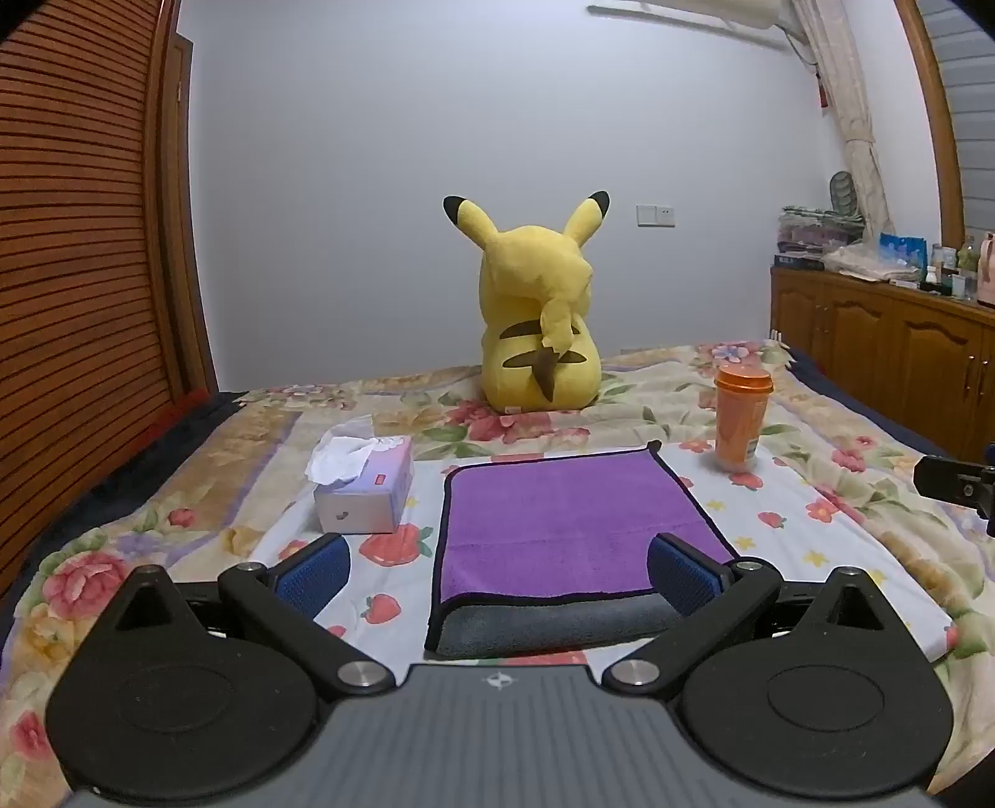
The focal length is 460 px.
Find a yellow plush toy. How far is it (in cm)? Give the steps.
Position in the image: (535, 317)
Edge pixels: (527, 225), (533, 411)
Apparent size = √((533 − 527)² + (411 − 225)²) = 186 px
Actual size ≈ 35.7 cm
Depth = focal length × actual size ÷ apparent size = 460 × 35.7 ÷ 186 = 88.3 cm
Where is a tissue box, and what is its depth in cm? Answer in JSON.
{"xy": [367, 485], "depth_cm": 48.9}
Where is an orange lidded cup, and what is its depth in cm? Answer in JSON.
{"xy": [740, 417], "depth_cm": 54.6}
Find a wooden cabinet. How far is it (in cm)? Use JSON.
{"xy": [883, 355], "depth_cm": 117.5}
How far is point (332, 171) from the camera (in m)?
1.554
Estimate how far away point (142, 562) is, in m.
0.404
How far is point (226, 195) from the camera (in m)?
1.530
